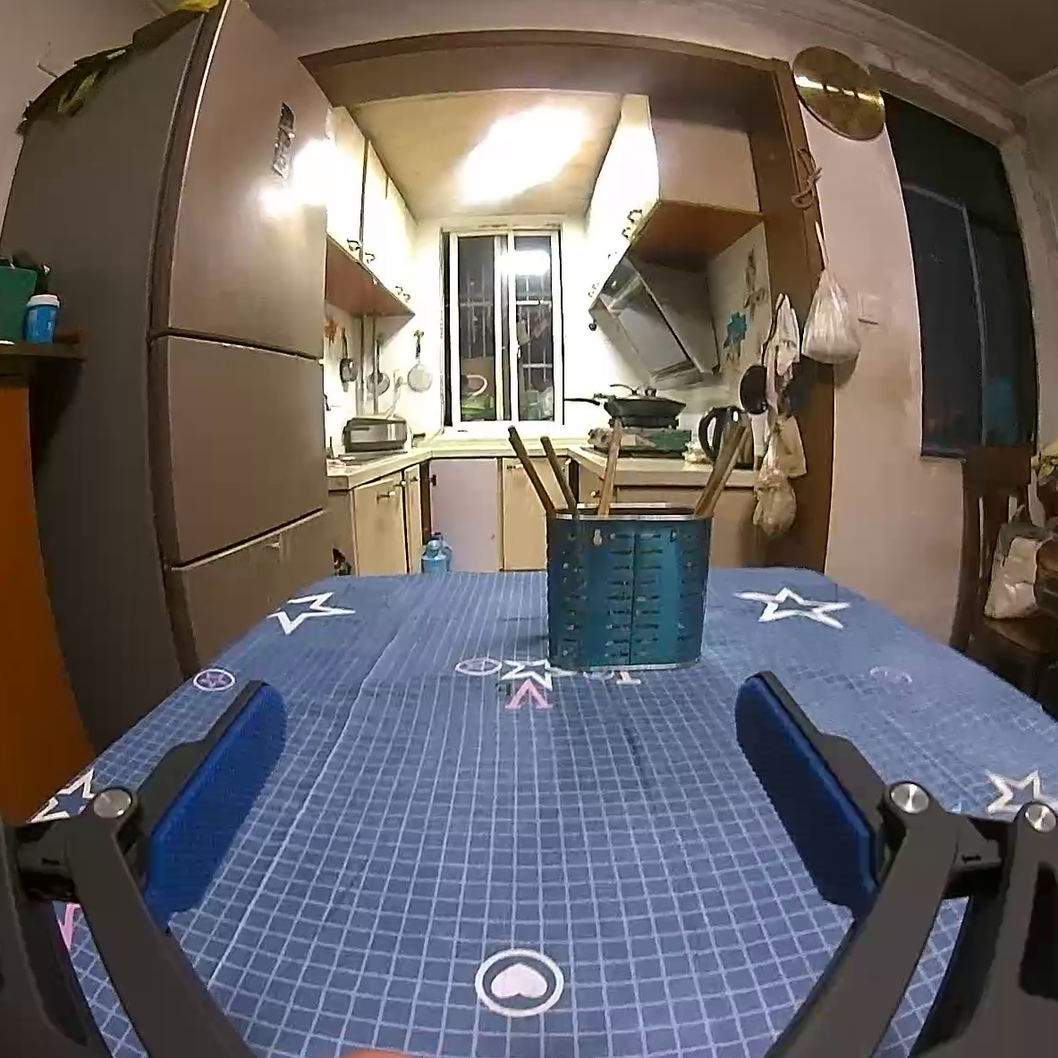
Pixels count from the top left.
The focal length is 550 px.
Prompt: Which side edge of the image is the fridge at <224, 372> not close to, right or left? Format: JSON
Response: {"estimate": "right"}

Prompt: Hit the fridge at <224, 372> from its left side, as seen in the image: would it move toward the picture's middle? Format: JSON
Response: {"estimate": "yes"}

